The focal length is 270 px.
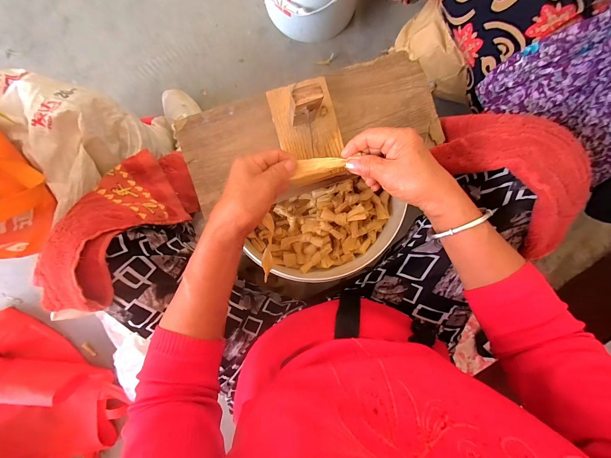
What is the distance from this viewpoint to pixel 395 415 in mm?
223

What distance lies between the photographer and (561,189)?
0.278 meters

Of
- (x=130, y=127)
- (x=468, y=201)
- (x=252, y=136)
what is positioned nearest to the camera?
(x=468, y=201)

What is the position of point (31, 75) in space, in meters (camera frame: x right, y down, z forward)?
(-0.440, -0.246, 0.428)

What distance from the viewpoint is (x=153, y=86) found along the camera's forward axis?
28.65 inches

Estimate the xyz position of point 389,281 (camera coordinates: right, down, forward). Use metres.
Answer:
(0.132, 0.082, 0.420)

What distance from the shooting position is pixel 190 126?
0.405 m

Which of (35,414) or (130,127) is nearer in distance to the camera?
(130,127)

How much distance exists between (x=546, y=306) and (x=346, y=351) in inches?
8.33

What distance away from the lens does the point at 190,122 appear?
1.327ft

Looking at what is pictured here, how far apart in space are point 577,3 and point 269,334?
625 millimetres

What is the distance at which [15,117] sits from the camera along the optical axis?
0.409 m

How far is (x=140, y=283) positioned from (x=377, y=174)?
1.117 ft

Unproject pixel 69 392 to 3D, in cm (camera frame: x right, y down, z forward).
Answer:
(-56.2, 38.8, 63.3)

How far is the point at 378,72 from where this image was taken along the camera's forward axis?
412mm

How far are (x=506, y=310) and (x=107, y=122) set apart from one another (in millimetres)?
635

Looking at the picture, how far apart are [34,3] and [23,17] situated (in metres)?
0.048

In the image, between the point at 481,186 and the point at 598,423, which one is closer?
the point at 598,423

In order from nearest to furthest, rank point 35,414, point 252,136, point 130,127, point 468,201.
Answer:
point 468,201 → point 252,136 → point 130,127 → point 35,414

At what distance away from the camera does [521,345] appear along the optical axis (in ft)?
0.890

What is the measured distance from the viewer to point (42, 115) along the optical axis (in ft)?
1.248

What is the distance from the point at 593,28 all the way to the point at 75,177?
746mm

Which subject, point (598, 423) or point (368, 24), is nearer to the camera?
point (598, 423)
